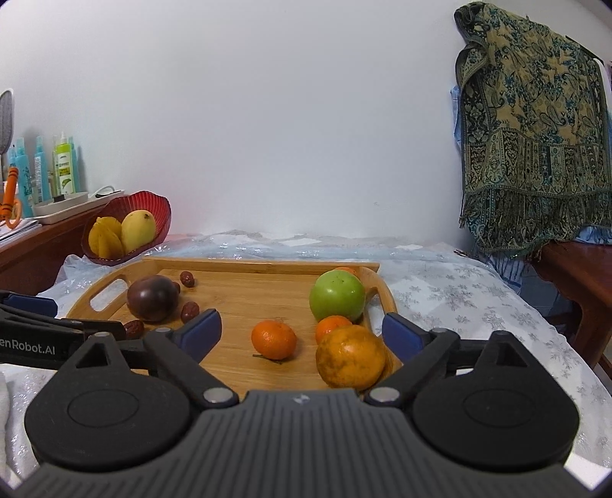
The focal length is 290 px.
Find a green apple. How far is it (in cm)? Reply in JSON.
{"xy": [336, 293], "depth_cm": 27.1}
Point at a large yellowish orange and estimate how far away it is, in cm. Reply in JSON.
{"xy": [351, 357], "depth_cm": 18.5}
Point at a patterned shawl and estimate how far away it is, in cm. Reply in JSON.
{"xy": [513, 109], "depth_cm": 45.9}
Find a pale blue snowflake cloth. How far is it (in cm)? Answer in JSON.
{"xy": [511, 268], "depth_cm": 54.3}
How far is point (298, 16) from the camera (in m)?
0.546
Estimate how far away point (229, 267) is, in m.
0.419
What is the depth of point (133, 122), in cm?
65.9
